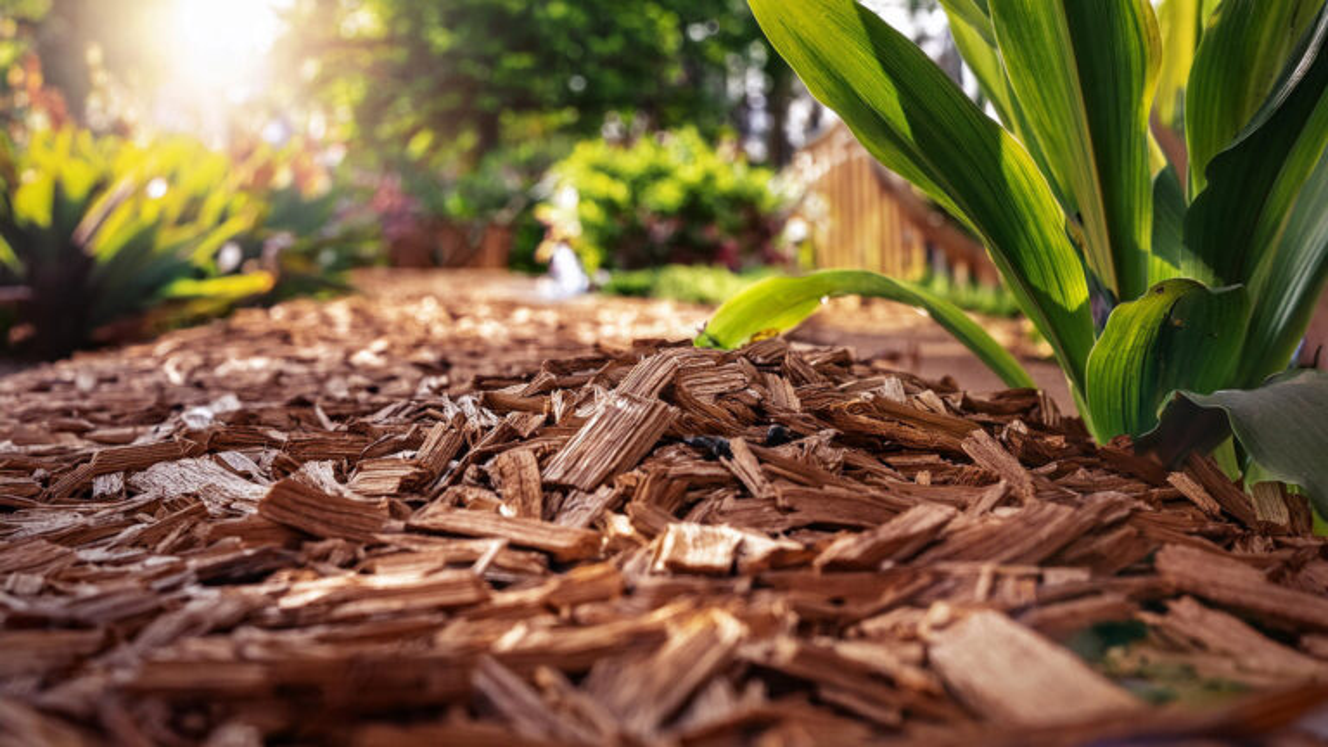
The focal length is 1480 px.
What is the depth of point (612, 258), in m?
4.80
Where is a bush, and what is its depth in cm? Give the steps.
Location: (664, 204)
Opposite edges: (545, 201), (780, 213)
Size in pixels = sqrt((780 - 545)^2 + (213 - 201)^2) = 235 px
Real size: about 75.8 cm
Depth = focal length * real size / size in pixels = 1480 * 75.8 / 235 = 477.4 cm
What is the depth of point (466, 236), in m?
6.92
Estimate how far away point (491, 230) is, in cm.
684.3
